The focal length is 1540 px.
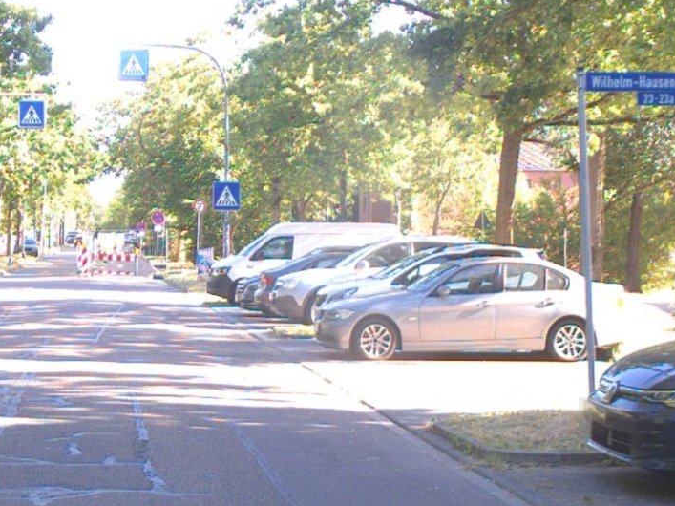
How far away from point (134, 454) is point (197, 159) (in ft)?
212

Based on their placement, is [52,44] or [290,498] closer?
[290,498]

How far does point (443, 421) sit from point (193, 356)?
8.13 meters

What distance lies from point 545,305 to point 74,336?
26.1 feet

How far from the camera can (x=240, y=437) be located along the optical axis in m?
12.6

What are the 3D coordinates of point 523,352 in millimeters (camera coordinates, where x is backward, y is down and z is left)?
(-23076, 1391, -2705)

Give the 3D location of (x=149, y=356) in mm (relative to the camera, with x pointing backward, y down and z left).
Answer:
(-20827, 1349, 2546)

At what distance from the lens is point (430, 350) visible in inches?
908

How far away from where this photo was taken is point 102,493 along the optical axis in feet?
30.9

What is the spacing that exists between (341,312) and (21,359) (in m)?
4.61

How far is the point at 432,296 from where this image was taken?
22065 mm

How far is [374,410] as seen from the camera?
50.2 feet

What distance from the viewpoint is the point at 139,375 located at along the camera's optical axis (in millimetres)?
18009

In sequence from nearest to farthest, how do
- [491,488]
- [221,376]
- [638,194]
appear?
[491,488] < [221,376] < [638,194]

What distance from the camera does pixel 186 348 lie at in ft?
75.1

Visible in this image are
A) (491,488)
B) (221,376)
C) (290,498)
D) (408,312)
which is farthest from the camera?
(408,312)

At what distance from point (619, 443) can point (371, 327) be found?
37.3 feet

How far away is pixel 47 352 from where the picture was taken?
2148 cm

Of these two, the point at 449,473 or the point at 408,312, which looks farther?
the point at 408,312

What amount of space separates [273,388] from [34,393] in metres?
2.77

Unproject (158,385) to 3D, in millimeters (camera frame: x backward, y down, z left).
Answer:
(-16870, 1389, 1958)

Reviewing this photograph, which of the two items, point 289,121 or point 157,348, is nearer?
point 157,348

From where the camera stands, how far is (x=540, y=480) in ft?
35.3
